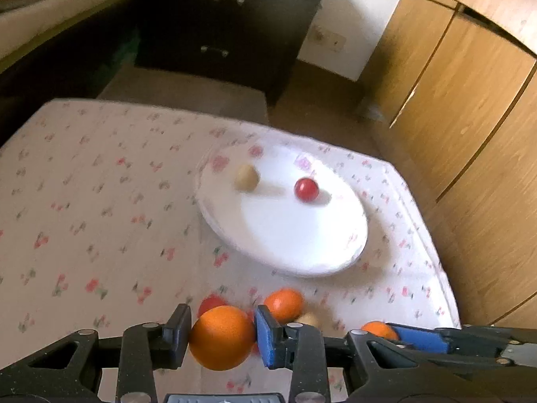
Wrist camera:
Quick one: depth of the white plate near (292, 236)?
The white plate near (292, 236) sits 0.296 m from the camera.

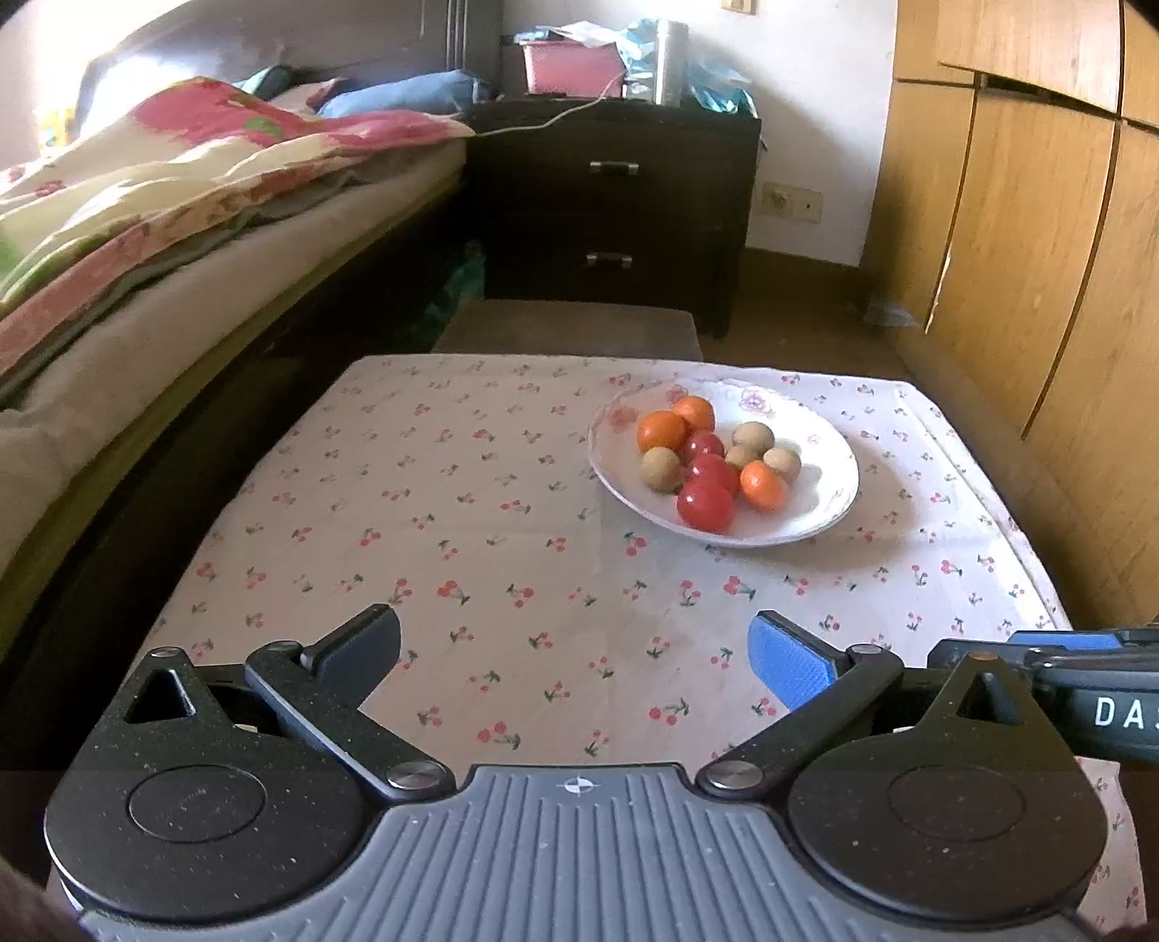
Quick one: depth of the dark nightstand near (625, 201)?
The dark nightstand near (625, 201) sits 0.973 m from the camera.

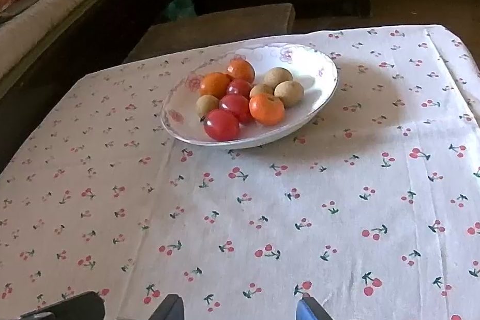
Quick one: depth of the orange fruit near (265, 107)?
The orange fruit near (265, 107) sits 0.353 m from the camera.

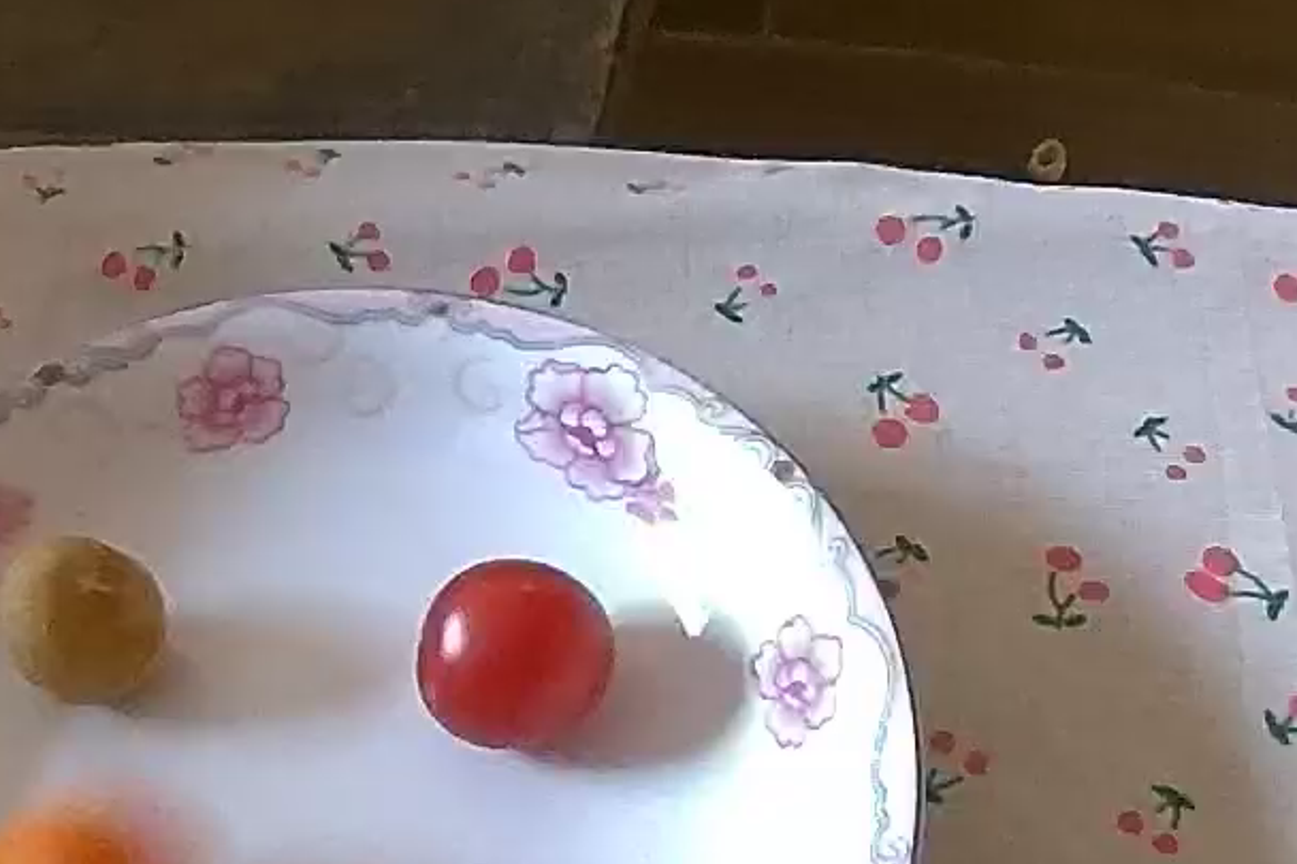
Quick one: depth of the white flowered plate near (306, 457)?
The white flowered plate near (306, 457) sits 0.274 m from the camera.

